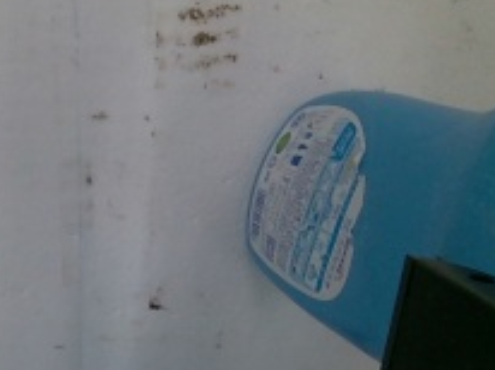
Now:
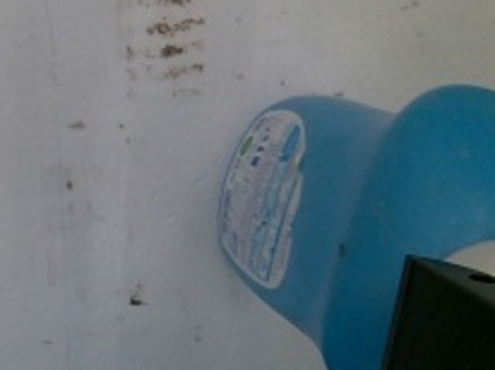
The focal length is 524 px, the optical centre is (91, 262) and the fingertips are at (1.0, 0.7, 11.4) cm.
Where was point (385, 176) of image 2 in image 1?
[492, 180]
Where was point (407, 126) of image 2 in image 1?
out of view
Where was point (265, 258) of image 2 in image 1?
[314, 266]
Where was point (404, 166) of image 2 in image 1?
out of view
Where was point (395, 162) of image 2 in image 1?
out of view
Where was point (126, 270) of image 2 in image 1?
[146, 272]
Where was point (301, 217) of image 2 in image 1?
[366, 223]
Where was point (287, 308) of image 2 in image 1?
[343, 323]
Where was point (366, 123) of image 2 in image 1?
[447, 121]
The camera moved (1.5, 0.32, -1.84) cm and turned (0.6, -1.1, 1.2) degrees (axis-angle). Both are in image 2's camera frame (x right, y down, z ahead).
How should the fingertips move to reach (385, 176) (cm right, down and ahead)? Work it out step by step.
In image 1: (492, 180)
Lens distortion: small
With the camera's turn undone = (492, 180) rotated by (-0.6, 1.1, -1.2) degrees = (506, 176)
Shift in x = 506 − 385 = 121 px
Pixels from centre = 506 − 91 = 415 px
Depth = (focal length × move right − pixels from centre × move ahead) ÷ shift = (524 × 1.5 − 415 × (-1.84)) ÷ 121 = (786 − (-763.6)) ÷ 121 = 1549.6 ÷ 121 = 12.8 cm
Right of the camera = (x − centre x) × depth ÷ focal length = (385 − 91) × 12.8 ÷ 524 = 7.2 cm
Down from the camera = (y − centre y) × depth ÷ focal length = (176 − 262) × 12.8 ÷ 524 = -2.1 cm
From the fingertips = (right, down, depth) − fingertips = (7.2, -2.1, 12.8) − (1.0, 0.7, 11.4) = (6.2, -2.8, 1.4) cm
Between the fingers? no
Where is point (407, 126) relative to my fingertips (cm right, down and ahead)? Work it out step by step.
In image 1: out of view, so can't triangulate
Depth ≈ 12.8 cm
Right of the camera = (x − centre x) × depth ÷ focal length = (407 − 91) × 12.8 ÷ 524 = 7.7 cm
Down from the camera = (y − centre y) × depth ÷ focal length = (126 − 262) × 12.8 ÷ 524 = -3.3 cm
From the fingertips = (right, down, depth) − fingertips = (7.7, -3.3, 12.8) − (1.0, 0.7, 11.4) = (6.7, -4.0, 1.4) cm
Between the fingers? no
